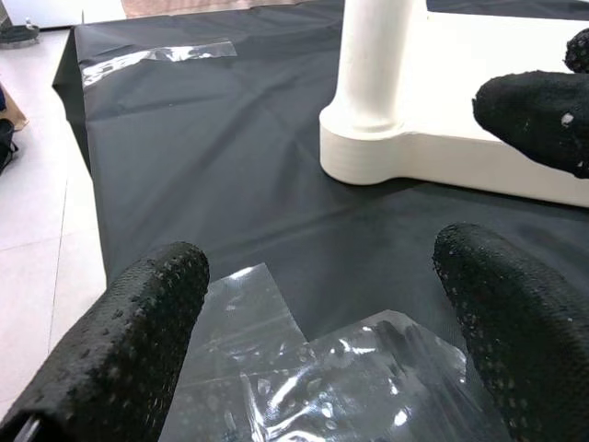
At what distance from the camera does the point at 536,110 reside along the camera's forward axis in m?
0.12

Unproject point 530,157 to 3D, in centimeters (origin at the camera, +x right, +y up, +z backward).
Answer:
(7.9, 2.0, -12.7)

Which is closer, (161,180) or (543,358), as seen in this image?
(543,358)

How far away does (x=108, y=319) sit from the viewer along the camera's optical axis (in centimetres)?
6.3

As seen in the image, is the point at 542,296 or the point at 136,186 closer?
the point at 542,296

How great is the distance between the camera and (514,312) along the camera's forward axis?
0.226 feet

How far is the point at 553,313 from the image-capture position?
62mm

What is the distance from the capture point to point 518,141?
127mm

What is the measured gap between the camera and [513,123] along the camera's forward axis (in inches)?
4.93

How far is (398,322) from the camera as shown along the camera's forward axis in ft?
0.51

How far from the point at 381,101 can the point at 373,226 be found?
2.77 inches

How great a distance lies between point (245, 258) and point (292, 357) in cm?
5.9

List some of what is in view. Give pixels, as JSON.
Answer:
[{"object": "crumpled clear plastic bag", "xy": [304, 388]}]

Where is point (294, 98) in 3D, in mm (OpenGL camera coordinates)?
(-2, 102, -325)

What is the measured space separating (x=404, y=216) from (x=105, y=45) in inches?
16.81

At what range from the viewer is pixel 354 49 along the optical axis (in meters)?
0.20

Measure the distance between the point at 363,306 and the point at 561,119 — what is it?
0.10 metres

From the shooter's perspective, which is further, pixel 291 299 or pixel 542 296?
pixel 291 299
